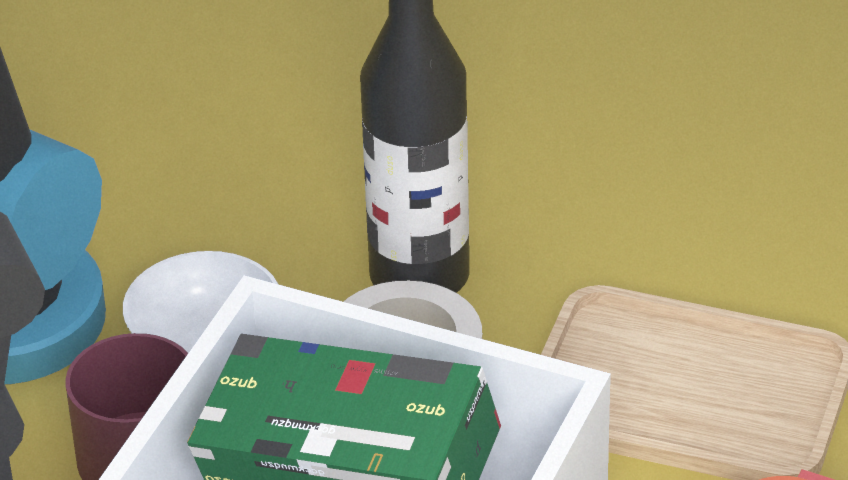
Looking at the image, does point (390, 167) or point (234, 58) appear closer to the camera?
point (390, 167)

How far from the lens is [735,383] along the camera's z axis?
207.4 centimetres

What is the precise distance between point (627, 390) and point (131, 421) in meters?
0.365

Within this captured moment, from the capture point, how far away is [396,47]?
202.1 cm

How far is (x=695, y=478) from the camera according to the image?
200.7cm

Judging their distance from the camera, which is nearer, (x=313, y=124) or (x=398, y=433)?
(x=398, y=433)

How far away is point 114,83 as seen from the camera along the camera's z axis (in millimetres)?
2368

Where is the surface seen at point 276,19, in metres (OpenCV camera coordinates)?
(-0.124, -0.186, 2.430)

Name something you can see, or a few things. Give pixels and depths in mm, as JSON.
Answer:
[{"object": "tray", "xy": [707, 382], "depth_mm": 2076}]

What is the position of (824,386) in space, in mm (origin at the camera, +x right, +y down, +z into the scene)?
(287, 105, 2070)

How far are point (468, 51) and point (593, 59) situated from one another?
4.09 inches

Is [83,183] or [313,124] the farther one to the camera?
[313,124]

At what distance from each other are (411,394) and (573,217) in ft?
1.543

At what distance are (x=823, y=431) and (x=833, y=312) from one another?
0.468ft

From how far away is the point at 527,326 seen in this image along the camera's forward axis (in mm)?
2130

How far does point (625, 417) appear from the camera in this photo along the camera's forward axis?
6.726 ft

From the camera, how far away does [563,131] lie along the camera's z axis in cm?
230.6

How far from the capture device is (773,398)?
6.763ft
